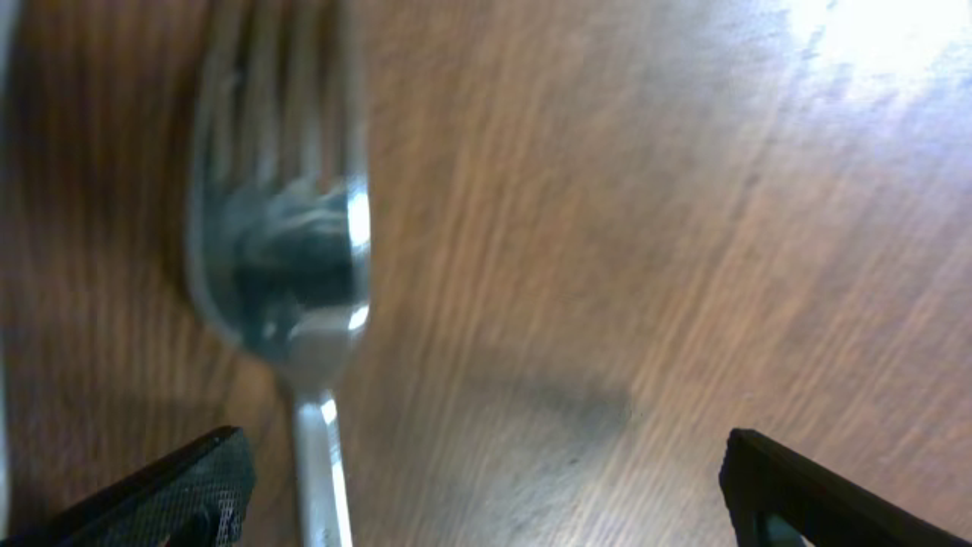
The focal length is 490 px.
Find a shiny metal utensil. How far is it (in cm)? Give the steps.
Location: (278, 240)
Edge pixels: (189, 273), (368, 273)
Size in the image = 368 − 189 = 179 px
Actual size ≈ 3.3 cm
Depth = focal length × actual size / size in the image = 490 × 3.3 / 179 = 9.0 cm
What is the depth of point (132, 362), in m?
0.10
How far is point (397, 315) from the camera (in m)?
0.10
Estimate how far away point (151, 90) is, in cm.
8.1
